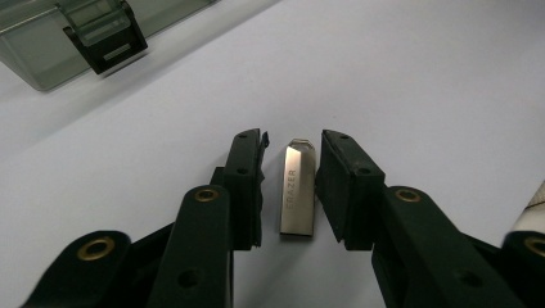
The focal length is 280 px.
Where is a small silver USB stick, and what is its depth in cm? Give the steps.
Position in the image: (297, 189)
Opposite edges: (296, 234), (299, 139)
Span in pixels = sqrt((299 - 296)^2 + (234 - 139)^2) = 95 px
Real span: about 3.9 cm
Depth = focal length * real span / span in pixels = 280 * 3.9 / 95 = 11.5 cm
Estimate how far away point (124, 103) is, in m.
0.126
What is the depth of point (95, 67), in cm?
12.3
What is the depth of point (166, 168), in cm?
11.3
